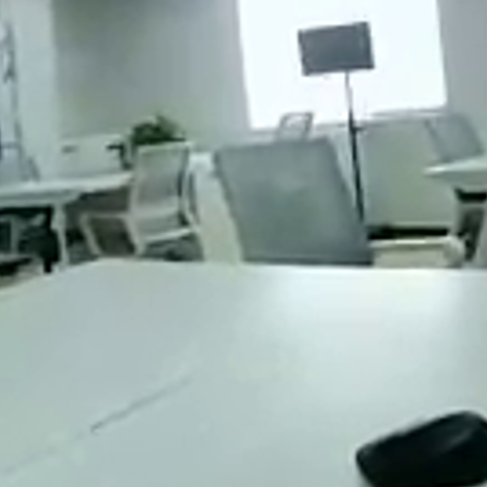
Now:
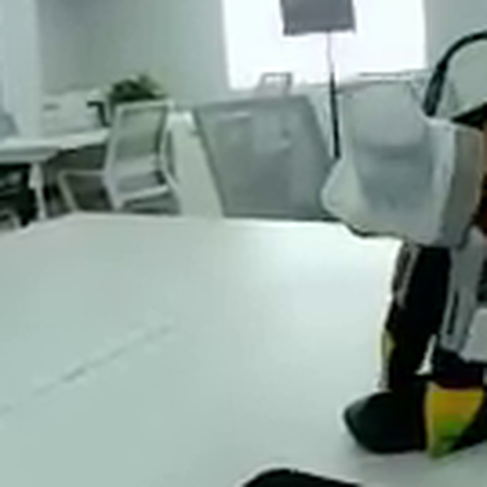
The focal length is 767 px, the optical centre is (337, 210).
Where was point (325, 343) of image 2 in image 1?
[345, 388]
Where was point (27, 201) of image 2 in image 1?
[50, 245]
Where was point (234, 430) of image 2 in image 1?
[257, 478]
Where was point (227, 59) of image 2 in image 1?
[247, 100]
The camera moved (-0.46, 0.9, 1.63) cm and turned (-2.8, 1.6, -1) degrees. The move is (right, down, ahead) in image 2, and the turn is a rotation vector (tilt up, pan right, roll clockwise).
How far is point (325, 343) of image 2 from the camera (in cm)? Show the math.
In image 1: (345, 388)
Lens distortion: small
With the camera's turn undone = (345, 388) rotated by (2.8, -1.6, 1) degrees = (321, 349)
Shift in y = 349 - 343 = 6 px, too small to triangulate
Depth ≈ 62.8 cm
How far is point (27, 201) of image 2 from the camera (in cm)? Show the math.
In image 1: (50, 245)
Lens distortion: too large to triangulate
Depth ≈ 408.4 cm
